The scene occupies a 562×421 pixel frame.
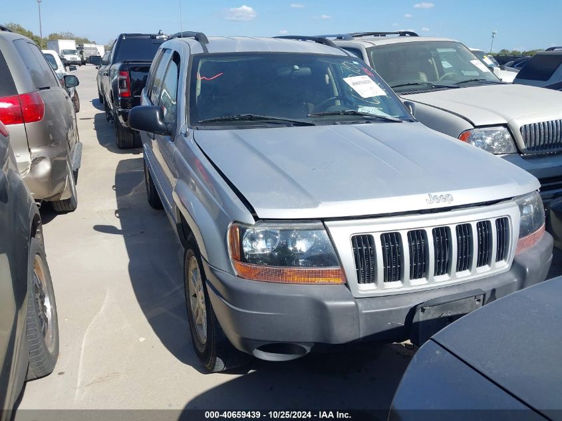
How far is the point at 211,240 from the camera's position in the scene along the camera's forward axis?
2561 millimetres

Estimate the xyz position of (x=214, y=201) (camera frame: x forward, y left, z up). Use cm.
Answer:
(264, 33, 4)

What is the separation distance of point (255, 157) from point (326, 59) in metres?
1.71

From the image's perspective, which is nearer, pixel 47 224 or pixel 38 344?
pixel 38 344

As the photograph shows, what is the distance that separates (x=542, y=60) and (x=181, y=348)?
28.9 feet

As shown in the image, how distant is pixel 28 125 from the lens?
4582 millimetres

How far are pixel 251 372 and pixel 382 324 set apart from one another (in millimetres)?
1020

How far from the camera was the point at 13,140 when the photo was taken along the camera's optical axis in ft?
14.9

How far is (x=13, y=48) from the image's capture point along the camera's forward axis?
187 inches

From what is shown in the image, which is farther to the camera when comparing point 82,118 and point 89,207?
point 82,118

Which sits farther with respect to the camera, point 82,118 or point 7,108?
point 82,118

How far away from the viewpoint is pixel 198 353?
10.0ft

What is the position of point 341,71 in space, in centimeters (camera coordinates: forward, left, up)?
(423, -49, 112)

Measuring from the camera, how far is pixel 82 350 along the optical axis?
3.29 meters

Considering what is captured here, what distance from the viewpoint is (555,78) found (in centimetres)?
888

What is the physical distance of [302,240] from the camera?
7.86ft

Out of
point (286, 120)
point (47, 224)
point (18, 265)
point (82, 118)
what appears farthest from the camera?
point (82, 118)

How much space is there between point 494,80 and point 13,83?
523cm

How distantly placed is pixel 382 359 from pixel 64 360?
1.92 m

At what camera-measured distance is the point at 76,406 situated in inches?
110

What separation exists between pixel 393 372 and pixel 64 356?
1991 mm

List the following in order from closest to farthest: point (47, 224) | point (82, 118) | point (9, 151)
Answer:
point (9, 151), point (47, 224), point (82, 118)

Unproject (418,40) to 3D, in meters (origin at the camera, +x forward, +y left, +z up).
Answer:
(6.46, -1.69, 2.09)
